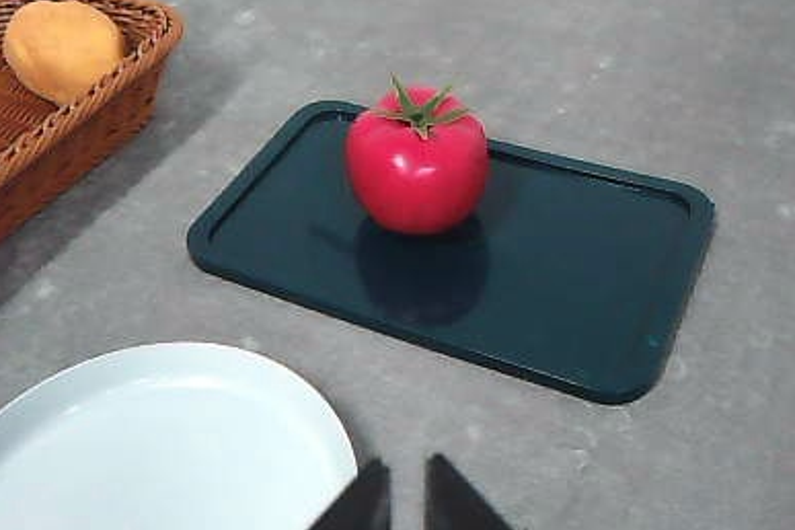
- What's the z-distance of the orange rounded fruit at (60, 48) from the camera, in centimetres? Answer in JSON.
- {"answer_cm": 56.0}
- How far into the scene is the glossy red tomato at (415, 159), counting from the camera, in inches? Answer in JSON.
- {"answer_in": 18.6}
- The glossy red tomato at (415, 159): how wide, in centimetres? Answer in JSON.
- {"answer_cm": 7.8}
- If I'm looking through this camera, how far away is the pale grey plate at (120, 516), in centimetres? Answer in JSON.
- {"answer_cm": 40.0}
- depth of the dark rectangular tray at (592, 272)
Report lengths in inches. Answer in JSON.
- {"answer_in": 19.3}
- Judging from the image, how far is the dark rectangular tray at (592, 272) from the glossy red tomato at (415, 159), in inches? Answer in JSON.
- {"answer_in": 4.4}
